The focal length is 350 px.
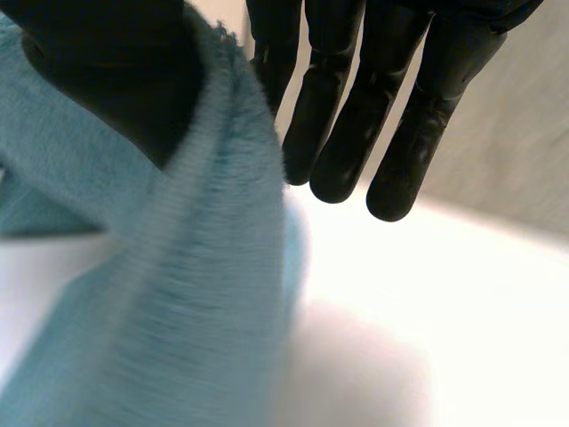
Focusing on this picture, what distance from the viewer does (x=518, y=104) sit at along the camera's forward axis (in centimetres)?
54.4

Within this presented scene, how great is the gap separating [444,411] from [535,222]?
1.249 ft

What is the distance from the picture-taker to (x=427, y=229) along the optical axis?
54.5 cm

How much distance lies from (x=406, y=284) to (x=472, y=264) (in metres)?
0.106

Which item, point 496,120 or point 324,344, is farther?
point 496,120

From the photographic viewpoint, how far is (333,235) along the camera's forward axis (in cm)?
51.1

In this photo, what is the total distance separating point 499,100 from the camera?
558 millimetres

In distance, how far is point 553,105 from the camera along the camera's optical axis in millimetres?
518

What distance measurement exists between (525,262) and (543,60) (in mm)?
303

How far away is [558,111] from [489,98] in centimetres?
9.6

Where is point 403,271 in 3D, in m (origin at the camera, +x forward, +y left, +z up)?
(0.451, -0.157, -0.079)

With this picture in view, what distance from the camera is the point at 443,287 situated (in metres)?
0.428

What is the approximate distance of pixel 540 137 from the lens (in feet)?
1.754

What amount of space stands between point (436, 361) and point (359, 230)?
0.685 ft

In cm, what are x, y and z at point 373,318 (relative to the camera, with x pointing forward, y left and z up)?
(40.6, -10.7, -12.5)

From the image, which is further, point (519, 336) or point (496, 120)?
point (496, 120)

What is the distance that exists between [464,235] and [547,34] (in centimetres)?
31.7

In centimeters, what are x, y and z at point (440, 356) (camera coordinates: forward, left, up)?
(36.7, -16.8, -15.4)

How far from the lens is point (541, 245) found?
532 mm

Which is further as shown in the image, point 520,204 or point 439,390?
point 520,204

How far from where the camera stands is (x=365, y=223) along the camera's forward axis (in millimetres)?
540
